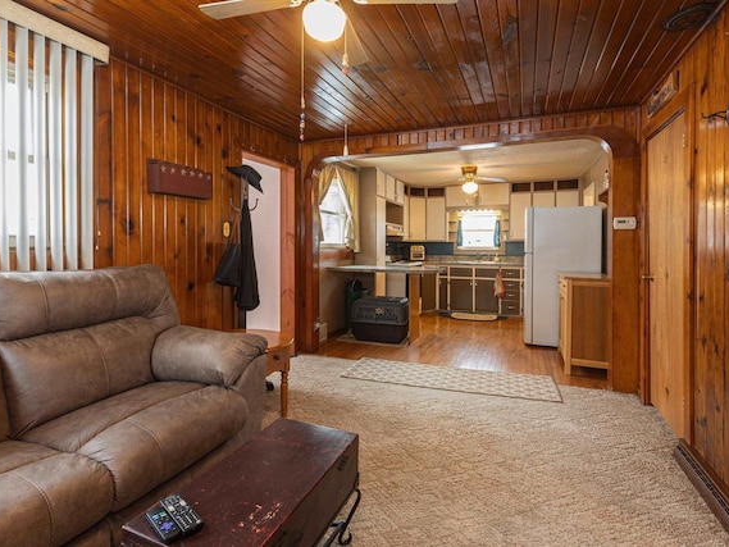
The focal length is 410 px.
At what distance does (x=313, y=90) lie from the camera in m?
3.08

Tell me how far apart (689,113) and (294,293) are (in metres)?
3.52

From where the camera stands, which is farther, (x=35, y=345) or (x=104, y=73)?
(x=104, y=73)

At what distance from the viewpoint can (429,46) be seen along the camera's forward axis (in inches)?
94.9

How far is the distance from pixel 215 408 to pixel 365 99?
2499 mm

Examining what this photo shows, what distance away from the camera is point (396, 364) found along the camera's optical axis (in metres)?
4.17

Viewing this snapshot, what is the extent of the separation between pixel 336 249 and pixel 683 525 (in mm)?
4457

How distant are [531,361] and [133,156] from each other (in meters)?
3.94

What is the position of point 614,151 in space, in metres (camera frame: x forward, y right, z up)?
(3.33, 2.01, 0.98)

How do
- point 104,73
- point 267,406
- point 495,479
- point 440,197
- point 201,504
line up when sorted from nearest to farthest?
point 201,504 → point 495,479 → point 104,73 → point 267,406 → point 440,197

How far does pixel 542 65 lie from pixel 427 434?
245cm

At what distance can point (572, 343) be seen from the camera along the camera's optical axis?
386 cm

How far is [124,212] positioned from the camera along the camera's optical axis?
2.63m

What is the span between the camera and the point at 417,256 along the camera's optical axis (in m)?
7.96

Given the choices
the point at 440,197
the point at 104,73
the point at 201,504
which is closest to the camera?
the point at 201,504

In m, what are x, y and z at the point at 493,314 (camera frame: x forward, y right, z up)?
(6.99, 2.18, -0.69)

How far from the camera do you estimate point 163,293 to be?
8.02 ft

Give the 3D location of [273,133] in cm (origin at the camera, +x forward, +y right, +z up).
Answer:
(411, -90, 138)

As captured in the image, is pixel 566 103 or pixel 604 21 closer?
pixel 604 21

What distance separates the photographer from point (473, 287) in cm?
715

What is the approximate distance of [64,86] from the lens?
230 cm

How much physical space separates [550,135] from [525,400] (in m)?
2.25

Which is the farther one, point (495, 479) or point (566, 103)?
point (566, 103)
